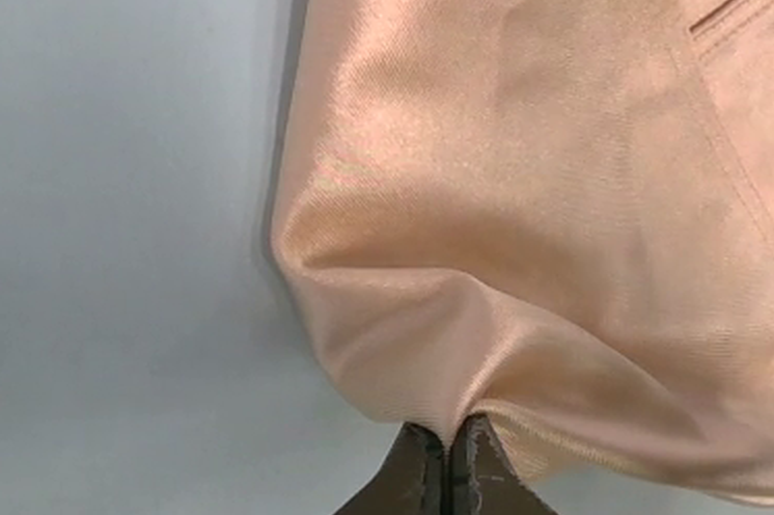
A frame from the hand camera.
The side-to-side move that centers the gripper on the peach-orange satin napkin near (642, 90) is 44 mm to the right.
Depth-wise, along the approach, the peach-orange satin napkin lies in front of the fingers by 77 mm.
